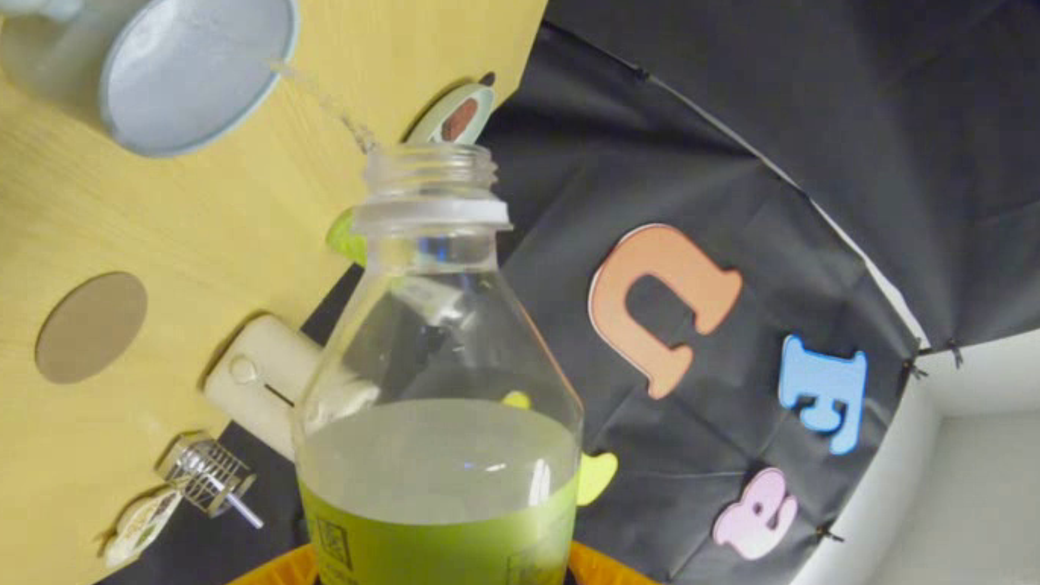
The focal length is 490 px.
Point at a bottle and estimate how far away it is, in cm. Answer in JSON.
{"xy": [436, 415], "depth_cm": 9.8}
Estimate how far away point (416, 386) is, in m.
0.10
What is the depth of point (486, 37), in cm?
58.1
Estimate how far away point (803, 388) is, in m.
0.88
